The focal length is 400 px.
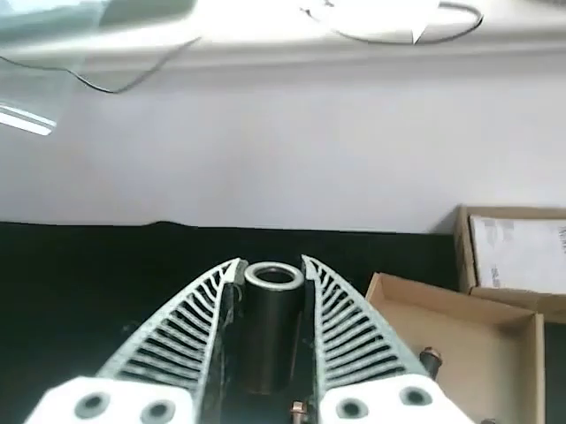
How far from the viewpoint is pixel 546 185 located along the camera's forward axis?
42.3 centimetres

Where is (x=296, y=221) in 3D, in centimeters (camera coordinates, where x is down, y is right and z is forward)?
(1.2, 0.7, 53.3)

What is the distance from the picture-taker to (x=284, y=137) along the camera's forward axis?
436mm

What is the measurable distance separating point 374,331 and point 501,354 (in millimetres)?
353

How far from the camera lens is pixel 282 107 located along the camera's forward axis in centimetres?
40.8

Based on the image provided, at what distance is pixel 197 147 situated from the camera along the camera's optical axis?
1.541ft

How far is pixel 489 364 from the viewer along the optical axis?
14.86 inches

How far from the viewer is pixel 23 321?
50.5 cm

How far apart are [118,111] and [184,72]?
0.10 meters

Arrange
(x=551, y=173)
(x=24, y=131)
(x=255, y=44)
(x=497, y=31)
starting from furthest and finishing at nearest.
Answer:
(x=24, y=131) → (x=551, y=173) → (x=255, y=44) → (x=497, y=31)

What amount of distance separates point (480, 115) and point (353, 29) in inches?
6.32

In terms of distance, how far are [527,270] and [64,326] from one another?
1.731 feet

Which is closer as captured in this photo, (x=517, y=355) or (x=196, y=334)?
(x=196, y=334)

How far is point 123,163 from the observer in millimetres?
510

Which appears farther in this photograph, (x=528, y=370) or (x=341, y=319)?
(x=528, y=370)

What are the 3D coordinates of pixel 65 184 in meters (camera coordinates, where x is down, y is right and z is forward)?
(-0.039, -0.317, 0.560)

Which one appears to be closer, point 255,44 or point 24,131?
point 255,44

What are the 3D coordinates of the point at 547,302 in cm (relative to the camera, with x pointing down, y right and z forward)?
(8.4, 23.8, 37.2)

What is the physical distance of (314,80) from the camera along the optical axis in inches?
14.92

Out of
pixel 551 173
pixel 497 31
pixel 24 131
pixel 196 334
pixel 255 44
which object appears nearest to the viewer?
pixel 196 334

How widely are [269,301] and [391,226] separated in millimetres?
408

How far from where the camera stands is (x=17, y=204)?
0.61 metres

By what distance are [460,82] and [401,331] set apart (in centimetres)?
24.8
